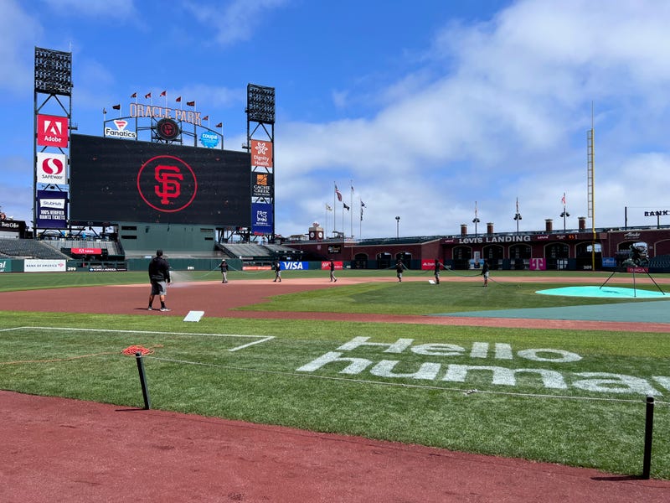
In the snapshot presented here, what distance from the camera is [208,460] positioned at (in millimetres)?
4547

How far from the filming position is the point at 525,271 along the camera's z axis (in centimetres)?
6612

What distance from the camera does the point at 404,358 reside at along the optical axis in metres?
8.76

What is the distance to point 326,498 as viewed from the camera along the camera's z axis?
12.7 ft

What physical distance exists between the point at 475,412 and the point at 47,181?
238 feet

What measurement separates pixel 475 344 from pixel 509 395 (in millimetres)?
3790

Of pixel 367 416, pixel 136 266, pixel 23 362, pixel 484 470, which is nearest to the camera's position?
pixel 484 470

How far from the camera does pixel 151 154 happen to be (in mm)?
67438

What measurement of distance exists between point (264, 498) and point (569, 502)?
8.12 ft

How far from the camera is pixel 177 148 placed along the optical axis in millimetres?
69562

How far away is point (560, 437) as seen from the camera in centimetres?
500

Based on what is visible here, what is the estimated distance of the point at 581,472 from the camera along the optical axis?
4.27 m

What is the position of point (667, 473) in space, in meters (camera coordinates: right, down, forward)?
(3.01, 2.00, 4.21)

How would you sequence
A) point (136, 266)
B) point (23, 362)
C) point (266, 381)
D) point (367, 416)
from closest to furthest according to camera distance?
point (367, 416) < point (266, 381) < point (23, 362) < point (136, 266)

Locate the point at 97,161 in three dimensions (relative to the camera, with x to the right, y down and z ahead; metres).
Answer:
(-32.52, -12.33, 63.81)

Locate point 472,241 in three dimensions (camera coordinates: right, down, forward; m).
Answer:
(22.40, -1.57, 75.75)

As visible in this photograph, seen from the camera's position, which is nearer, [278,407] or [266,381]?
[278,407]

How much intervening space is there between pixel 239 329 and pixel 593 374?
8442 mm

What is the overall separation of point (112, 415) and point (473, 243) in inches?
2937

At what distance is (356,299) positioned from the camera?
72.8 feet

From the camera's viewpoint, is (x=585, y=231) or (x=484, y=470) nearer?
(x=484, y=470)

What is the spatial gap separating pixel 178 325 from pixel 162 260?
4258 millimetres
